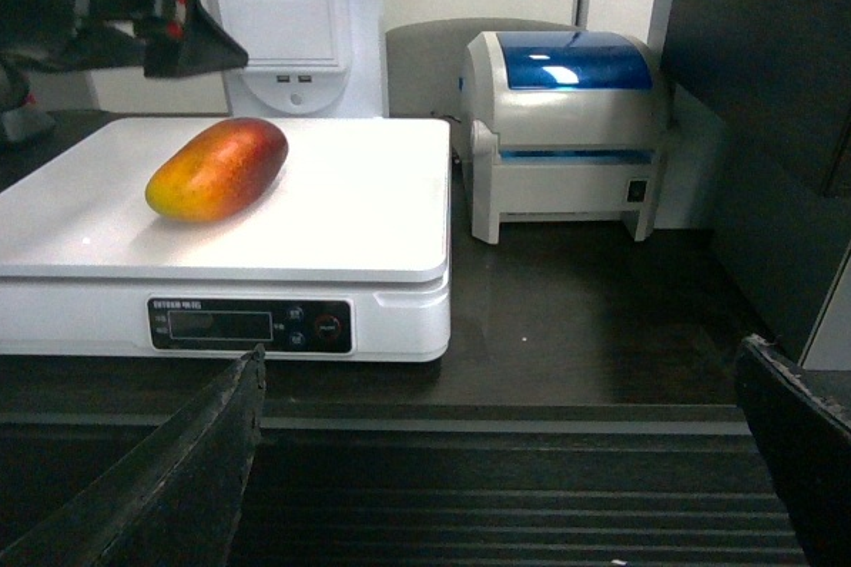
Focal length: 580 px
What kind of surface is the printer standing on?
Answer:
A dark countertop
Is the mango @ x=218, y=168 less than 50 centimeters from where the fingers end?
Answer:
yep
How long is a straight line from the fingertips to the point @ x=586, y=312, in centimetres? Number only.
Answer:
38.3
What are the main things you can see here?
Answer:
A mango, a scale and a printer
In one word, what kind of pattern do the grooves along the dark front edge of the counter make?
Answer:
Stripes
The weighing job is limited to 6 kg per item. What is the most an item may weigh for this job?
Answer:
Each item may weigh up to 6 kg.
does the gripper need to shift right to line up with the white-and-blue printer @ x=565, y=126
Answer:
yep
